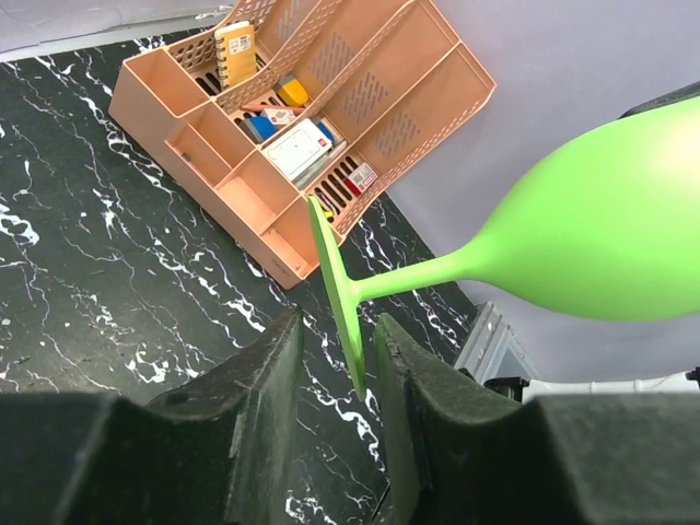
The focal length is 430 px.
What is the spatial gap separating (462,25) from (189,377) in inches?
25.25

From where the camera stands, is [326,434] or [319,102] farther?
[319,102]

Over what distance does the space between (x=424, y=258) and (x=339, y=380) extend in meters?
0.323

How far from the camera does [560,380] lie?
0.915 metres

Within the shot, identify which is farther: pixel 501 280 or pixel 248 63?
pixel 248 63

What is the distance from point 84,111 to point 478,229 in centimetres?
66.6

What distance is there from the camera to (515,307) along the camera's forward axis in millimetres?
868

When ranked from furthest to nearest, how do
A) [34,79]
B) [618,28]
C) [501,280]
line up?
1. [618,28]
2. [34,79]
3. [501,280]

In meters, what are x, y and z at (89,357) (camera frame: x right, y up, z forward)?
(-0.252, -0.091, 0.424)

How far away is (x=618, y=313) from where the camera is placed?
0.507 feet

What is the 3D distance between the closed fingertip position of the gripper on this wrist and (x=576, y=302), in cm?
8.8

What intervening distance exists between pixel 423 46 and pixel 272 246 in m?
0.365

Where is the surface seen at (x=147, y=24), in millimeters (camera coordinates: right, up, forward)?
(-294, 364, 640)

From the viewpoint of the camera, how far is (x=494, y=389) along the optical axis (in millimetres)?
616

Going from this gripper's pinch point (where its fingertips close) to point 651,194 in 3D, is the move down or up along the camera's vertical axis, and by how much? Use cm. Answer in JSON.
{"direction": "up", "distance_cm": 4.2}

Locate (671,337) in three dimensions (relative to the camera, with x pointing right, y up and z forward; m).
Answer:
(0.585, -0.128, 0.753)

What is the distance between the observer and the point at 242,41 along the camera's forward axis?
2.036 feet

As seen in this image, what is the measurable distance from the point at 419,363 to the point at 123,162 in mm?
536

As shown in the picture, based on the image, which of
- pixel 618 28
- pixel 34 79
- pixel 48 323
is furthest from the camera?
pixel 618 28

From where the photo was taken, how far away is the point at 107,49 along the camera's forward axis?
1.870ft

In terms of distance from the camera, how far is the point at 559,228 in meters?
0.146

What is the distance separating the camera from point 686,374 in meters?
0.496

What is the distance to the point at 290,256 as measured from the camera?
0.622 metres

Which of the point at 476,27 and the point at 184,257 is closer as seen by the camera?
the point at 184,257

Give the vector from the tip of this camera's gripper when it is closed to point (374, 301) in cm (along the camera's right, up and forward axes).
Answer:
(5.5, -3.9, 54.6)

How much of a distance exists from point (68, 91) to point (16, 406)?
613 millimetres

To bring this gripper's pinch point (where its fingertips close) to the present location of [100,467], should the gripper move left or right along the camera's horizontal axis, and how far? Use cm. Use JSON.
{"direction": "left", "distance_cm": 1.7}
